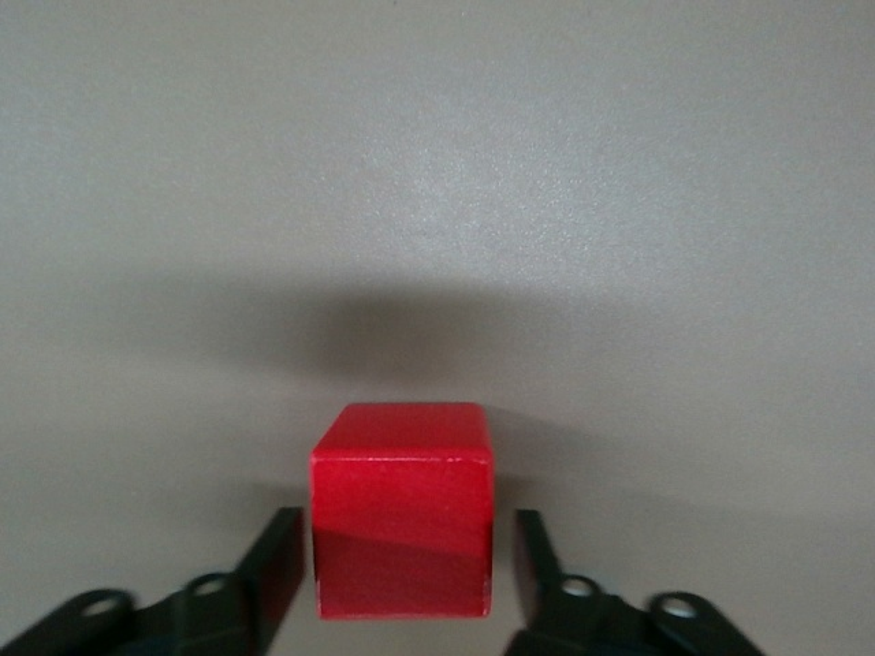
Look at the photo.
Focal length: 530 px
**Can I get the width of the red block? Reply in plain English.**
Maybe 46 millimeters.

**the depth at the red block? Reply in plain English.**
It's 134 millimeters away.

